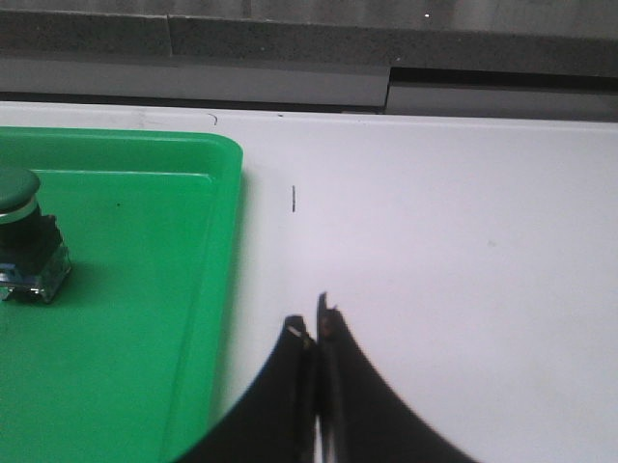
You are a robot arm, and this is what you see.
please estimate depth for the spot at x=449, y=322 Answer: Roughly 29.3cm.
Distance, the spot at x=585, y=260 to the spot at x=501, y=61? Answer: Roughly 24.1cm.
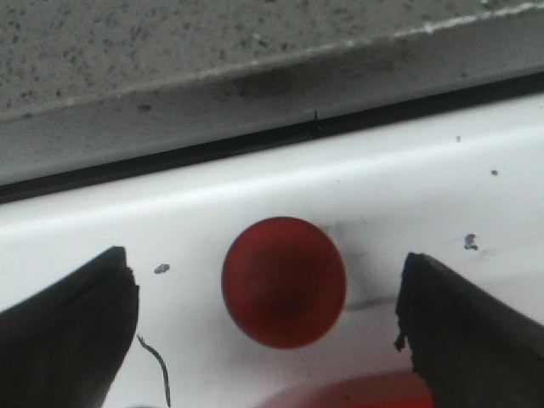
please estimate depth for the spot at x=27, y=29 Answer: Roughly 13.2cm.
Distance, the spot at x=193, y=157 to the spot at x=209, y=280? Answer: Roughly 6.3cm.
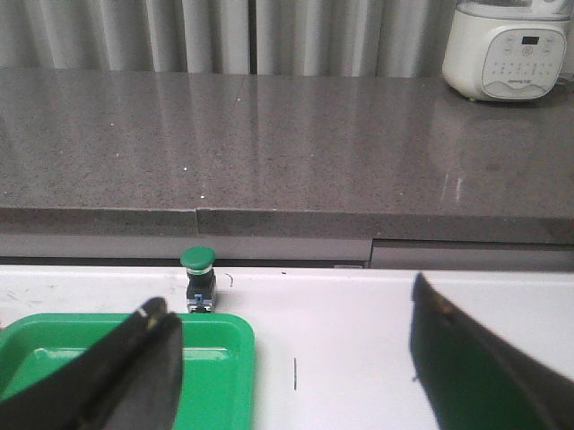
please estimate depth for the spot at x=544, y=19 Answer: Roughly 81.5cm.
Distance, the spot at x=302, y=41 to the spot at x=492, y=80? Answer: Roughly 44.3cm.
